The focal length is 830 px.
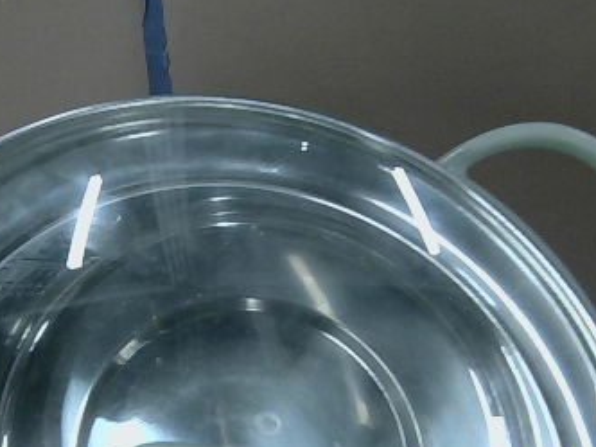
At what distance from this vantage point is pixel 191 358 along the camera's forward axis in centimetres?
31.5

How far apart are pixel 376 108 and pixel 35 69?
0.151 m

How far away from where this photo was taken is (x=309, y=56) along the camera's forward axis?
0.360 meters

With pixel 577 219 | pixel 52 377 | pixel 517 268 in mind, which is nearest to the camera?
pixel 517 268

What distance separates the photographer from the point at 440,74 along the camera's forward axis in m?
0.356

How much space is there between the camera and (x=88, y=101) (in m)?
0.366

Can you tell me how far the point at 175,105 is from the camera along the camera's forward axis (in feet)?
0.754

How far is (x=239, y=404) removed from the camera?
0.315m

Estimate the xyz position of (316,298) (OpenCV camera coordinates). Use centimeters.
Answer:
(0.7, 2.7, 30.0)

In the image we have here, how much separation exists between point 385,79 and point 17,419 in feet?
0.660

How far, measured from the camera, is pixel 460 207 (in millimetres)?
225

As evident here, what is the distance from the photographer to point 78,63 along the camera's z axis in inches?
14.45

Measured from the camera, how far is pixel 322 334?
311 mm

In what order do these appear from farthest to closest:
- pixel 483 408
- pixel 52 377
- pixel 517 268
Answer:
pixel 52 377 > pixel 483 408 > pixel 517 268

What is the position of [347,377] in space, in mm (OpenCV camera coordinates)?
(19, 58, 311)

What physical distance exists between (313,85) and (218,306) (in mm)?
108

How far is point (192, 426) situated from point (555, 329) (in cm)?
15.0

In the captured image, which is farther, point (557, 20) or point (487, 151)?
point (557, 20)

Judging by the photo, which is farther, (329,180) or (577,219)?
(577,219)

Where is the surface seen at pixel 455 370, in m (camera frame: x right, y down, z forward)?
(0.053, 0.050, 0.283)

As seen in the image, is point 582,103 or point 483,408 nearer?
point 483,408

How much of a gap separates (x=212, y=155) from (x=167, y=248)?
0.178 feet

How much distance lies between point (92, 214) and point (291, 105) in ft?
0.438
